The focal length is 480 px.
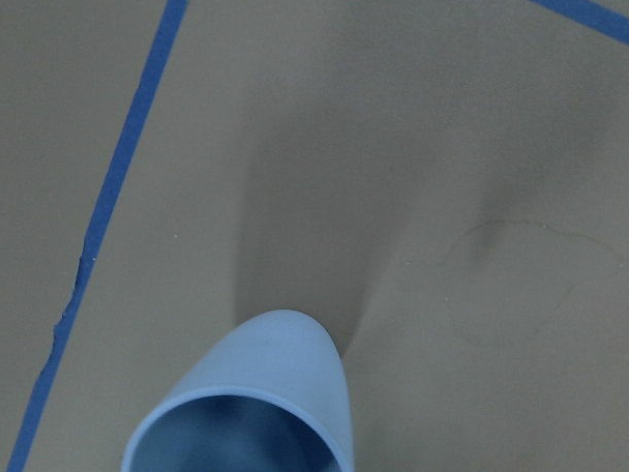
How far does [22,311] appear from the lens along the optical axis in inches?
10.67

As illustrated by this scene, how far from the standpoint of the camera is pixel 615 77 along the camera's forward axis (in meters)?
0.216

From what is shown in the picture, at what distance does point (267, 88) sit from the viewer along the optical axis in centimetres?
23.2

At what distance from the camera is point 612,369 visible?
0.245 m

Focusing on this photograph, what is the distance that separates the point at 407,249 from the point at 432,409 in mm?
91

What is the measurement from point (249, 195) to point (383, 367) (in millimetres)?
116

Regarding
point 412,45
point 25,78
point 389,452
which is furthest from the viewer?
point 389,452

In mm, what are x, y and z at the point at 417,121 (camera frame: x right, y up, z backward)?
(49, 55, -228)

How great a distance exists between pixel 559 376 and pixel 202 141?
22.1cm

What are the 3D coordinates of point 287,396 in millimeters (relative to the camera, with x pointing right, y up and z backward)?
(-9, -51, -152)

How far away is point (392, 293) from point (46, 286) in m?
0.191

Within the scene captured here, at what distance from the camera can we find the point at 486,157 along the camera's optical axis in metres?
0.229

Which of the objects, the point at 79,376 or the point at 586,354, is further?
the point at 79,376

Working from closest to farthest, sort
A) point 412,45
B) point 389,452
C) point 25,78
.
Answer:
point 412,45 → point 25,78 → point 389,452

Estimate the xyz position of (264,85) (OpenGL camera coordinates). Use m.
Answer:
(-0.024, 0.073, -0.232)

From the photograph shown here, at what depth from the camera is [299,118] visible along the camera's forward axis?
9.19 inches

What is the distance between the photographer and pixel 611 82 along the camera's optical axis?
0.216 meters

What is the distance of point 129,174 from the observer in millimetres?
248

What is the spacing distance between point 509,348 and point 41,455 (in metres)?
0.281

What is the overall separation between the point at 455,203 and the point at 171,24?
0.163 meters

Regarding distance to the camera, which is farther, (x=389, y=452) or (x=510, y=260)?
(x=389, y=452)

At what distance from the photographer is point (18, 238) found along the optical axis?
0.858ft
